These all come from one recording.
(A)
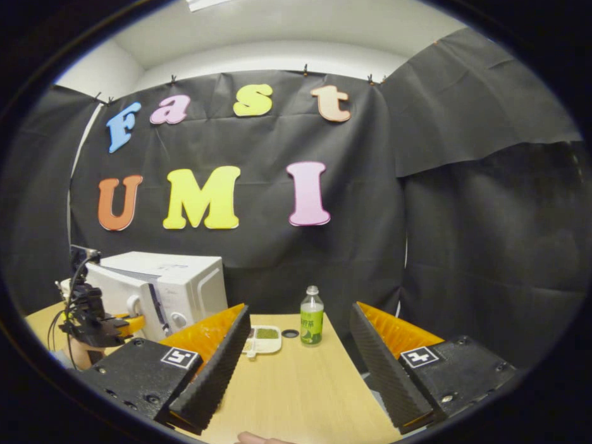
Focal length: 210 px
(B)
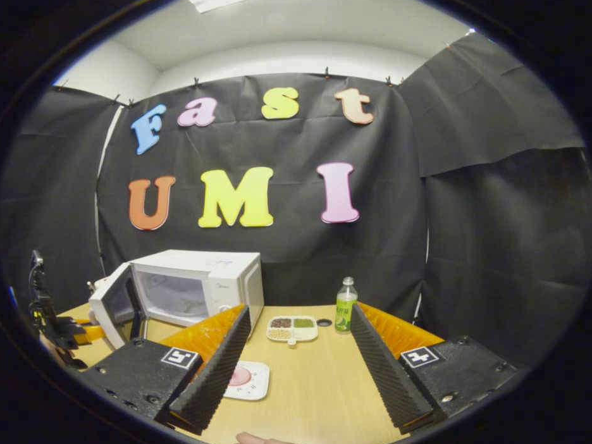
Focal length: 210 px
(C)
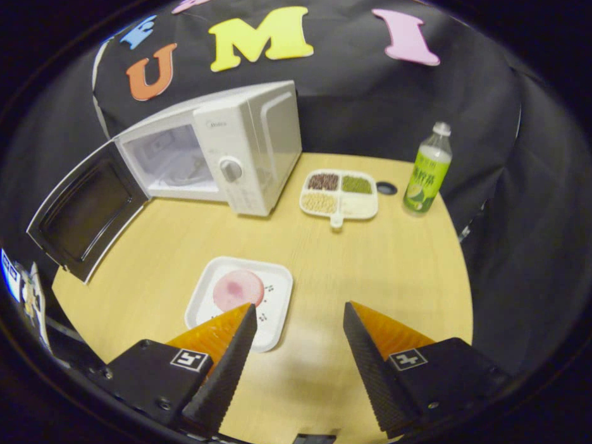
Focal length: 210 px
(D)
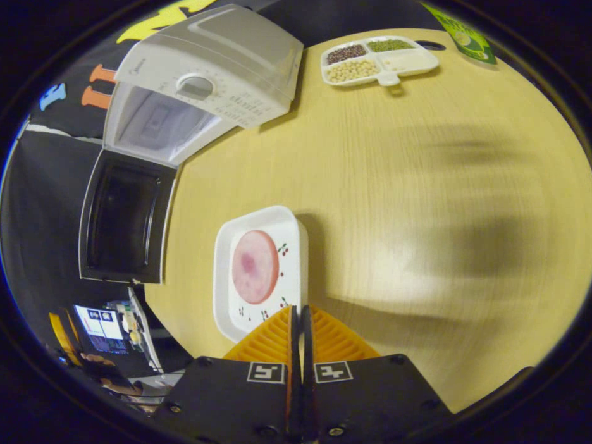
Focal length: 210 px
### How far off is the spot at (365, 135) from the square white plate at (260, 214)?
Estimated: 13.0 cm.

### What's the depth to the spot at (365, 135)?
Approximately 16.5 cm.

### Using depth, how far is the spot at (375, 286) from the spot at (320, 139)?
About 16.9 cm, straight-line.

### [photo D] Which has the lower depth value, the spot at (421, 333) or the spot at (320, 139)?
The spot at (421, 333) is closer to the camera.

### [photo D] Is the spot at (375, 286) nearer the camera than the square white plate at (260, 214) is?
Yes.

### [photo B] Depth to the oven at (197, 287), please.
Looks like 75.1 cm.

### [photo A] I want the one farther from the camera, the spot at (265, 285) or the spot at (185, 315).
My answer is the spot at (265, 285).

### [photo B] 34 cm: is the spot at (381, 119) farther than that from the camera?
Yes.

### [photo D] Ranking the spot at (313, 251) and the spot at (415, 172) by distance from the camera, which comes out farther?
Farther: the spot at (313, 251)

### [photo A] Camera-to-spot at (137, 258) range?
It's 57.2 cm away.

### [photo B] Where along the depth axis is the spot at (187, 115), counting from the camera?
The camera is 85.3 cm from the spot at (187, 115).

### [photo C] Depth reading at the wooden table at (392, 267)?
Its depth is about 29.3 cm.

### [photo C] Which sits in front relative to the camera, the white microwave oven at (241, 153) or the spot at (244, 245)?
That's the white microwave oven at (241, 153).

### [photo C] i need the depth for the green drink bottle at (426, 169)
Looks like 27.4 cm.

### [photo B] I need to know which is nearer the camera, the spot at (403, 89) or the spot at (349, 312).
The spot at (349, 312) is in front.

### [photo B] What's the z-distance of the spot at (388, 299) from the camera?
Estimated at 80.8 cm.

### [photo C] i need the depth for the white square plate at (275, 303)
About 27.2 cm from the camera.

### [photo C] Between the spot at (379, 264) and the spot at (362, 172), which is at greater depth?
The spot at (362, 172) sits farther back.

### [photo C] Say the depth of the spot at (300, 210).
Depth: 41.0 cm.

